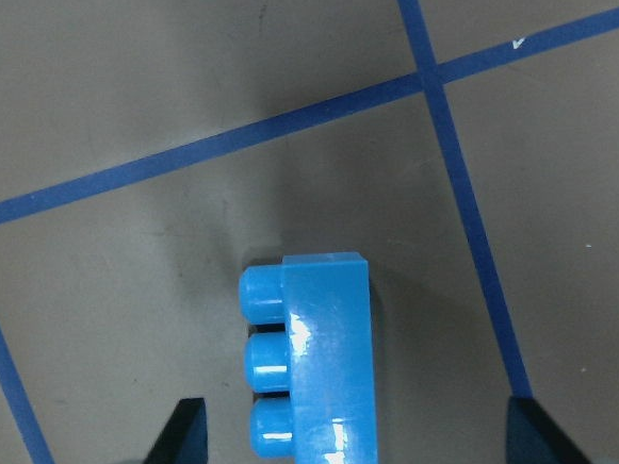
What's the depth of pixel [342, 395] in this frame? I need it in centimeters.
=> 21.7 centimeters.
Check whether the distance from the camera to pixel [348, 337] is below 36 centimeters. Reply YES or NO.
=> YES
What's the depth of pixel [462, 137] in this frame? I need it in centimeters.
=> It's 24.1 centimeters away.
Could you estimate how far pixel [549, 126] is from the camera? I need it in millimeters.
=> About 242 millimeters.
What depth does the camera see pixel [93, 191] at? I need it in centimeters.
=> Somewhere near 23.5 centimeters.
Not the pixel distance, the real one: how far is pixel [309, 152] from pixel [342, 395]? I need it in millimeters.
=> My estimate is 113 millimeters.
